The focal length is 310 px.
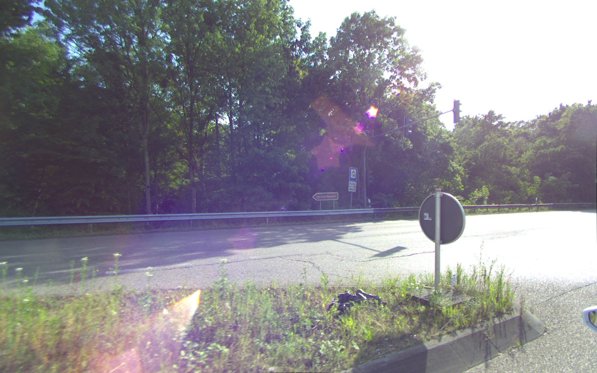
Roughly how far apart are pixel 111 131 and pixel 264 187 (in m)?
10.1

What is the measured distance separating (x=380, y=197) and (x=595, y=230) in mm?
15274

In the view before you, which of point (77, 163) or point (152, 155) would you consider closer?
point (77, 163)

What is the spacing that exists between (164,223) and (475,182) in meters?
37.4

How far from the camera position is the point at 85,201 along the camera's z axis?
16.2 m

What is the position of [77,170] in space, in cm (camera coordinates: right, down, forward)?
(-1180, -93, 1620)

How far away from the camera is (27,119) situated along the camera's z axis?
668 inches

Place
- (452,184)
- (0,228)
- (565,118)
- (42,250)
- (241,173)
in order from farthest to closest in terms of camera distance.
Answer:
(565,118), (452,184), (241,173), (0,228), (42,250)

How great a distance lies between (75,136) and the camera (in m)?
15.8

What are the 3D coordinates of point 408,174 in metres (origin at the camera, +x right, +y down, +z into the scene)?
(9.58, -1.20, 27.15)

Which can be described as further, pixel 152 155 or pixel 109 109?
pixel 152 155

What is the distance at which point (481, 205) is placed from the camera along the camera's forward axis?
28148 millimetres

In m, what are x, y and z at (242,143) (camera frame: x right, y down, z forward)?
(-4.34, -3.23, 22.93)

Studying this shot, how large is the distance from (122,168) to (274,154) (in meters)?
8.01

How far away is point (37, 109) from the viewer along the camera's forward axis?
19.5 metres

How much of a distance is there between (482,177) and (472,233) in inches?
1310

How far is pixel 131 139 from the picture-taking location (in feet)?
55.3

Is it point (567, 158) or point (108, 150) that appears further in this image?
point (567, 158)

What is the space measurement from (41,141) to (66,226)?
6.10 metres

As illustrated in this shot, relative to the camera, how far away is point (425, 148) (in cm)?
3261

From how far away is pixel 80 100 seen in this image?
15417 millimetres

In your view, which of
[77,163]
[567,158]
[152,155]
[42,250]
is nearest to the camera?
[42,250]

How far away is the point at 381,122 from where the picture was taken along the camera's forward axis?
23.4 metres
